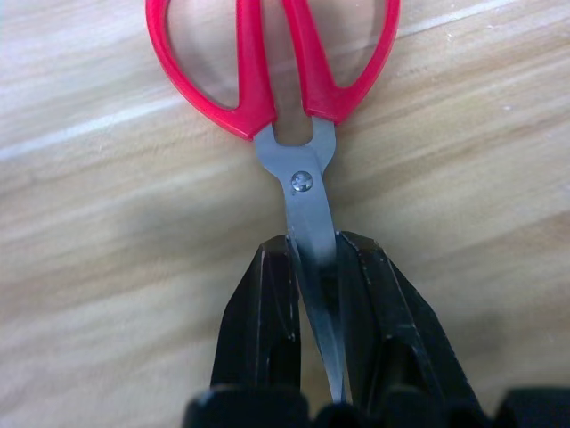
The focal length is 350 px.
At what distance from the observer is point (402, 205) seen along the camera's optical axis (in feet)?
0.376

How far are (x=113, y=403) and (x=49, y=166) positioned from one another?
0.271 feet

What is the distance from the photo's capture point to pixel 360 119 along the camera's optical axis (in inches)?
4.74

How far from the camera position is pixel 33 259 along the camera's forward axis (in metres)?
0.115

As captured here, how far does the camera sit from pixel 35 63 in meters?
0.130

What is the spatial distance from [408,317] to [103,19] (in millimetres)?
149

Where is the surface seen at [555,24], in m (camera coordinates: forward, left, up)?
(0.127, -0.099, 0.070)

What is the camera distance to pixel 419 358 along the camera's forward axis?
62 millimetres

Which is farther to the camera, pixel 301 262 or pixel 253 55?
pixel 253 55

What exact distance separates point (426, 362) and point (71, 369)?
4.15 inches

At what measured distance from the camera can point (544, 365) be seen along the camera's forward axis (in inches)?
4.05

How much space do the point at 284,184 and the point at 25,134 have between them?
9.8cm

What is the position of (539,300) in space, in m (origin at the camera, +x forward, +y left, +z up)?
(0.107, -0.079, -0.026)

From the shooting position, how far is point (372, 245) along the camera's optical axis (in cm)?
8.7

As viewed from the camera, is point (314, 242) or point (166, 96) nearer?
point (314, 242)

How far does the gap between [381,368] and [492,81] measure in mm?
110

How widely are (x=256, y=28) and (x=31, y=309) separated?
0.120 m

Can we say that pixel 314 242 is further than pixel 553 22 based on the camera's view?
No

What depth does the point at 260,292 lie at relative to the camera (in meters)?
0.074

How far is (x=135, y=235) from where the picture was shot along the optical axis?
11.7cm

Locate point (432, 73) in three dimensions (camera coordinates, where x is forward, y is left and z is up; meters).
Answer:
(0.124, -0.053, 0.051)
